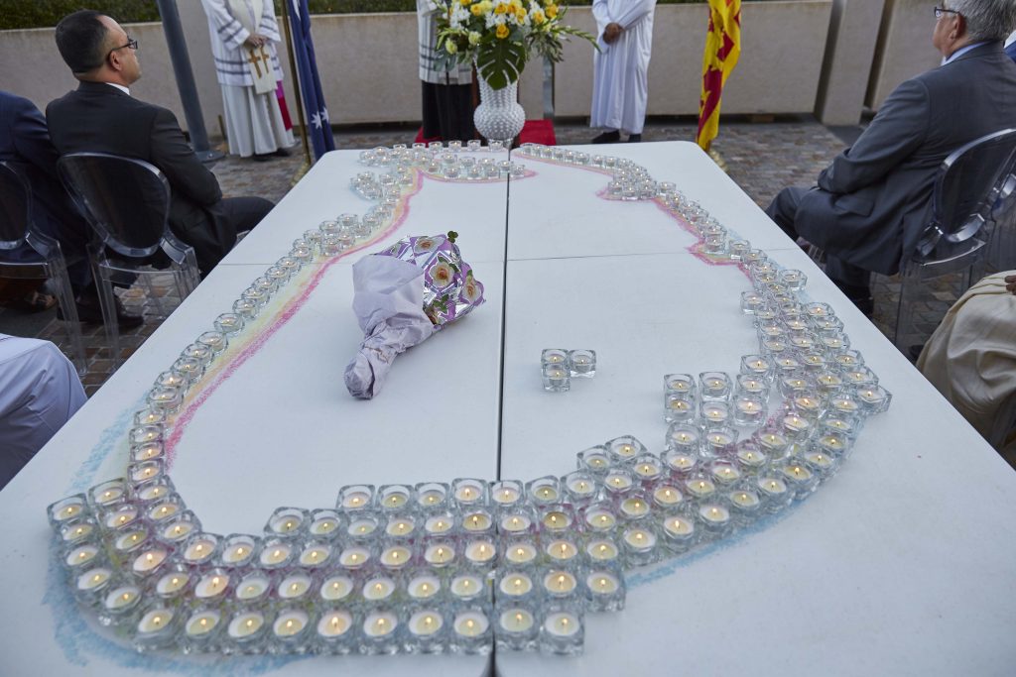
The estimated width of the black shoe seen at (95, 312) is 0.12 m.
The object referred to as the black shoe seen at (95, 312) is roughly 0.33 m long.
Of the pair the clear acrylic chair seen at (130, 234) and the black shoe seen at (95, 312), the one farther out is the black shoe.
Relative to the camera, the purple wrapping paper seen at (407, 303) sits at a depth of 1.97 m.
